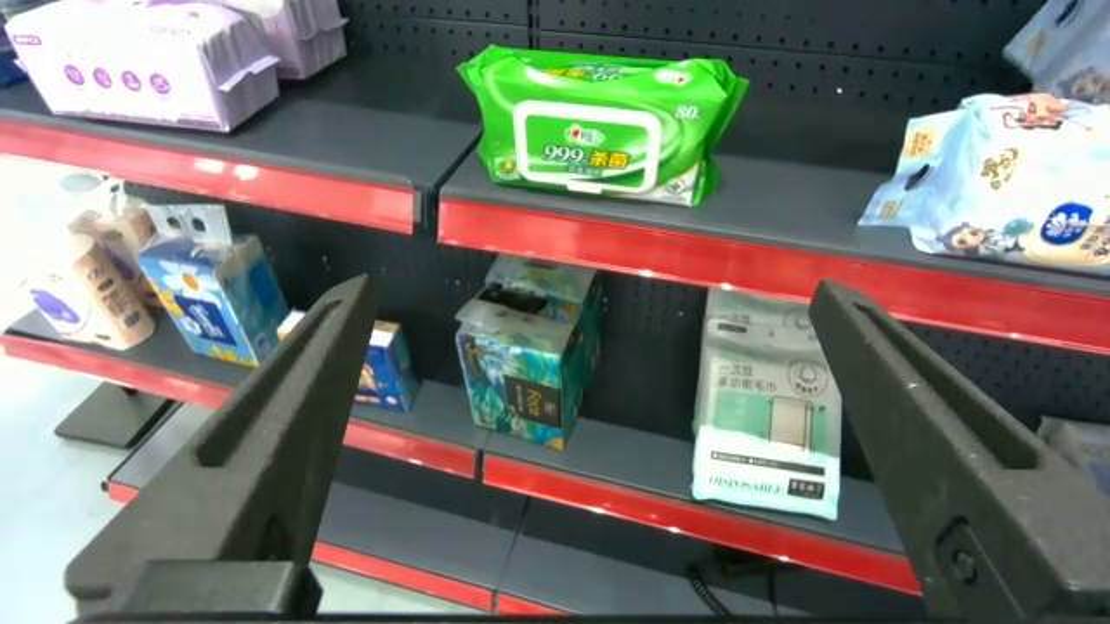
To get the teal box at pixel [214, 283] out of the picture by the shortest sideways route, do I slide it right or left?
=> left
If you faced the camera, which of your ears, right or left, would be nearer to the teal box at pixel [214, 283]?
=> right
